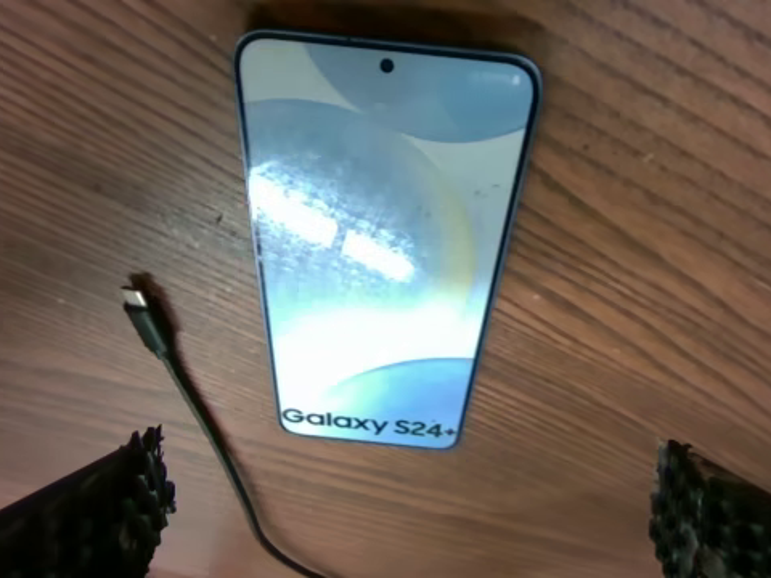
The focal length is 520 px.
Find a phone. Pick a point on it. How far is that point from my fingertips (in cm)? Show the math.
Where the fingertips would meet: pixel (410, 474), depth ≈ 9.5 cm
Phone: pixel (387, 126), depth ≈ 13.3 cm
Forward = object depth - fingertip depth = 13.3 - 9.5 = 3.8 cm
Right of the fingertips ≈ -0.6 cm
Down from the fingertips ≈ -7.5 cm
Distance = √(forward² + right² + down²) = √(3.8² + (-0.6)² + (-7.5)²) = 8.4 cm
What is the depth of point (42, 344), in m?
0.204
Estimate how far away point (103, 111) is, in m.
0.143
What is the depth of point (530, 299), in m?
0.178
